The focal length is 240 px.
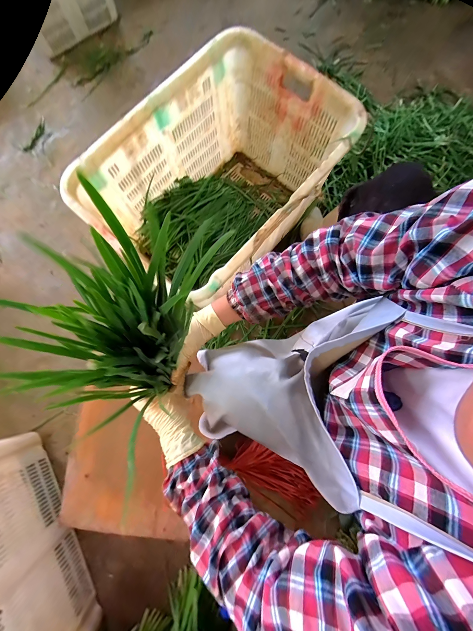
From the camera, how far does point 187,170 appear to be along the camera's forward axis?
831mm

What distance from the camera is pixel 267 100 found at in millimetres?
720

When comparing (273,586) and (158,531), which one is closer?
(273,586)

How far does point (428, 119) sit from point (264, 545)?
124.4cm

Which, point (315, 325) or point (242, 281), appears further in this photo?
point (315, 325)

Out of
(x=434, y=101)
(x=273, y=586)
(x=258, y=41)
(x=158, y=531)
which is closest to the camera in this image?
(x=273, y=586)

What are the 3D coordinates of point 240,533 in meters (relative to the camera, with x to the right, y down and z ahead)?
(0.004, 0.251, 0.276)

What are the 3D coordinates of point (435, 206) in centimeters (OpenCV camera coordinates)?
(17.9, -9.8, 21.6)

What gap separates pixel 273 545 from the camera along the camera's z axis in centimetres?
28.4

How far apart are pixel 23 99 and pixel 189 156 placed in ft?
2.62

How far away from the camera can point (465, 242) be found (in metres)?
0.19

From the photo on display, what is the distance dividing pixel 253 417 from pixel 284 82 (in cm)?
85.2

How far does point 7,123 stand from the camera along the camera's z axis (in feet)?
3.12

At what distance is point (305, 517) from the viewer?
0.73 m

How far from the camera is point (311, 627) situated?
191 mm

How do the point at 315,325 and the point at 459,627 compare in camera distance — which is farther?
the point at 315,325

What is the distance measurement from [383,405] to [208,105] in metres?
0.89

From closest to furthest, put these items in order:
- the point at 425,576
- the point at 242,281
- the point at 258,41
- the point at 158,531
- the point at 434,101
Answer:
the point at 425,576 < the point at 242,281 < the point at 158,531 < the point at 258,41 < the point at 434,101

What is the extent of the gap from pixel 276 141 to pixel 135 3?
93.0 cm

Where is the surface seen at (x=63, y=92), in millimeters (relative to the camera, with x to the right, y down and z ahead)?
(-697, -901, 970)

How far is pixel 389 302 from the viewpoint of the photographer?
301mm

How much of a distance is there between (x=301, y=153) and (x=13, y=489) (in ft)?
4.10

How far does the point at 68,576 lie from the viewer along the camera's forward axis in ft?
2.12
